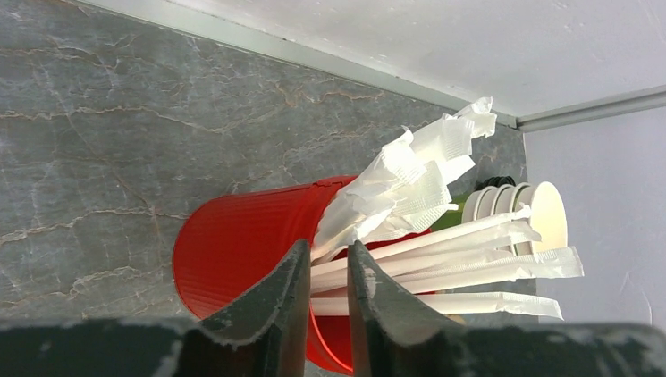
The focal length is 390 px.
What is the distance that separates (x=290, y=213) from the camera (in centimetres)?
19.5

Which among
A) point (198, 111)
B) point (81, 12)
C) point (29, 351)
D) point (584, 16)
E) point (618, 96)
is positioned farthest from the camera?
point (618, 96)

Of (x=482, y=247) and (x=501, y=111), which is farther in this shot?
(x=501, y=111)

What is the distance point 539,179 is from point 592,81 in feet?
0.749

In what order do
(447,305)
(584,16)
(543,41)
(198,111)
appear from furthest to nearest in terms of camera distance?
1. (543,41)
2. (584,16)
3. (198,111)
4. (447,305)

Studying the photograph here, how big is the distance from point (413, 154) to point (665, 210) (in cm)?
72.0

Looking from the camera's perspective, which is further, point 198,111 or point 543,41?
point 543,41

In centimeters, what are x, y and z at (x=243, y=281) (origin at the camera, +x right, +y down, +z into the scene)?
(-4.8, 5.1, 20.8)

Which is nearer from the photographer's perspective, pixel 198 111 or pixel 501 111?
pixel 198 111

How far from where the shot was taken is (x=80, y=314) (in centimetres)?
23.5

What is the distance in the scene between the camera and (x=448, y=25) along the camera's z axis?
15.20 inches

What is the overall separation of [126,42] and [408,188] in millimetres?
244

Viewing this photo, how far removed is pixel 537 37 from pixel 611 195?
1.352 feet

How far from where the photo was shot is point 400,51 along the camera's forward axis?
1.436ft

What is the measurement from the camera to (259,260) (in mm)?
198

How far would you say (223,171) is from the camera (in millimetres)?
311

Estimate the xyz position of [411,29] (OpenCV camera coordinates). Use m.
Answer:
(0.079, -0.159, 0.390)

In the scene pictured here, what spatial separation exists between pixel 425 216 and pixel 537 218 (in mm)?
250

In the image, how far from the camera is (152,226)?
0.269 metres

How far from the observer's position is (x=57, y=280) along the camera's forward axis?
0.751 ft

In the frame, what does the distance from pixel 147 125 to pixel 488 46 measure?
367 millimetres

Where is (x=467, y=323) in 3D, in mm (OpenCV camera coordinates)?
(189, 191, 538)

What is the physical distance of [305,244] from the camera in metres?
0.135
